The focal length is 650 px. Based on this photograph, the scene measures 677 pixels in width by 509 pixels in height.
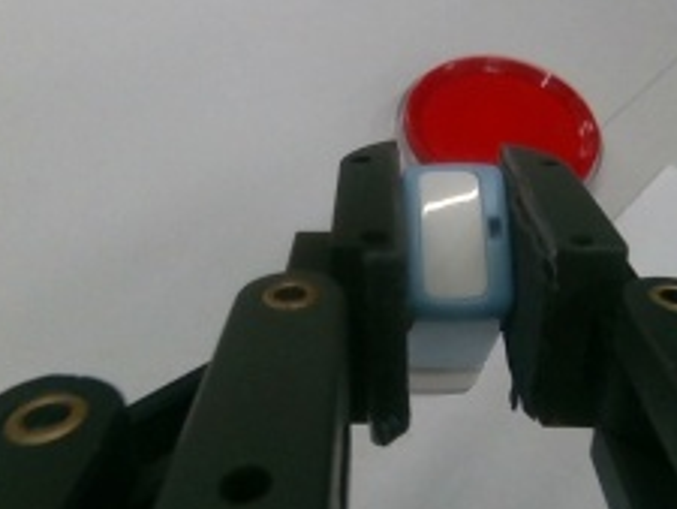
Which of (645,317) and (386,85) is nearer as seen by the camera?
(645,317)

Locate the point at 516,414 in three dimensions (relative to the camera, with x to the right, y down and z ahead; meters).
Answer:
(0.054, 0.048, 0.193)

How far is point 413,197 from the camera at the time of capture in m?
0.10

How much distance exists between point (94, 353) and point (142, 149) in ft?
0.28

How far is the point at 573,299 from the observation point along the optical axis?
0.08 m

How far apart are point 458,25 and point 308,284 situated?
251 millimetres

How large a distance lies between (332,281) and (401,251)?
0.01 meters

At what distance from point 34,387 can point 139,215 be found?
0.562 feet

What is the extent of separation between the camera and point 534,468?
18.4 centimetres

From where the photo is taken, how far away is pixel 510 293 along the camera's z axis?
0.10m

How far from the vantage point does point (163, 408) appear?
7.8 centimetres

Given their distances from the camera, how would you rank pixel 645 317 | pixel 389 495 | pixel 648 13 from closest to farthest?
pixel 645 317, pixel 389 495, pixel 648 13

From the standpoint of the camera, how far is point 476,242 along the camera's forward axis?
101mm

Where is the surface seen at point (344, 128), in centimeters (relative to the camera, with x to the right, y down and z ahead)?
(0.3, -5.0, 26.0)

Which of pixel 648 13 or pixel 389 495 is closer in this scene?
pixel 389 495

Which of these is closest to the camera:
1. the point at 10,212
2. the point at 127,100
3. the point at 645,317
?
the point at 645,317

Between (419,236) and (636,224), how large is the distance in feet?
0.54

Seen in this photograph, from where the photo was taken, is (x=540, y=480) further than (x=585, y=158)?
No

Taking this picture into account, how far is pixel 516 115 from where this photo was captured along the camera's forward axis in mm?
249

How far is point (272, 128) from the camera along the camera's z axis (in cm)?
25.8

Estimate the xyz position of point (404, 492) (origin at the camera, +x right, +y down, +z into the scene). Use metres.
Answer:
(0.019, 0.067, 0.180)

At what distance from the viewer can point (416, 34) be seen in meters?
0.29

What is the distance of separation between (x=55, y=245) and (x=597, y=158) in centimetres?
19.4
